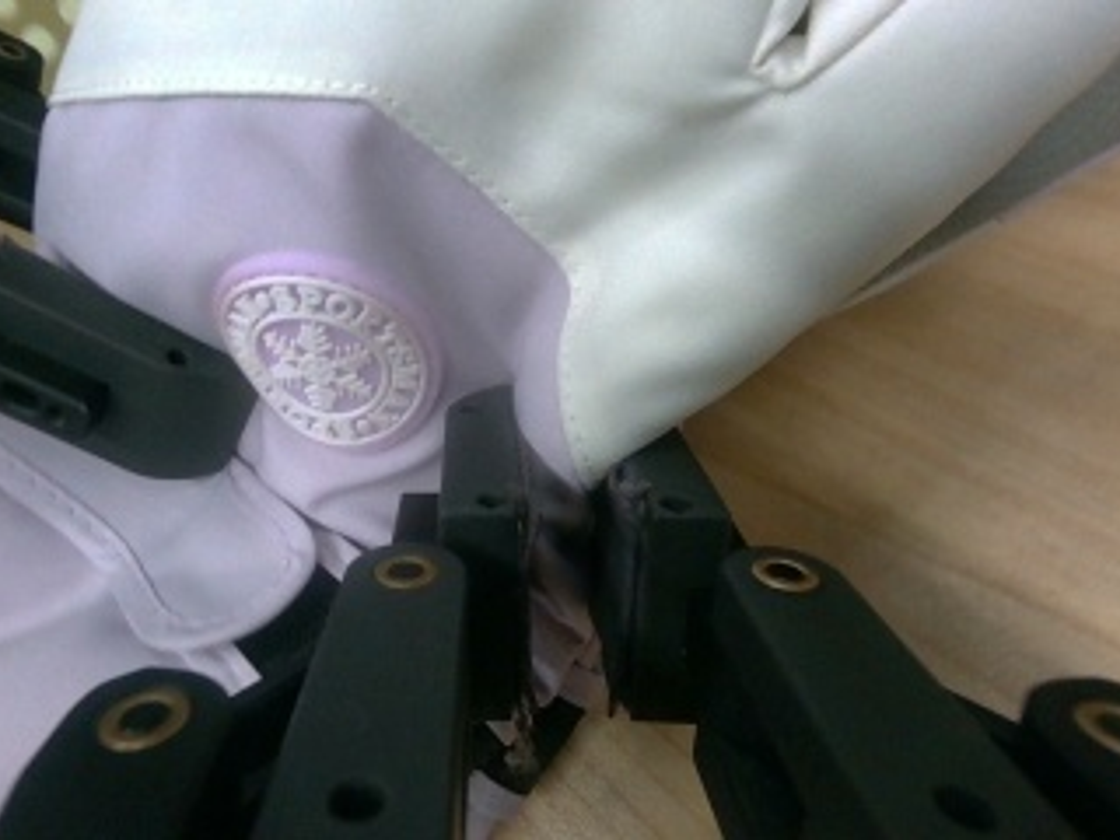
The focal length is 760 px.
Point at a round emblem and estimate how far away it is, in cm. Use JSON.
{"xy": [323, 348], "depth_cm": 8.5}
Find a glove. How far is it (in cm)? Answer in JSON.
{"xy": [551, 197], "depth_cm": 7.6}
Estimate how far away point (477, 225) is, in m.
0.078
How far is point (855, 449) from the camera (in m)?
0.132
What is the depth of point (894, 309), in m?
0.140
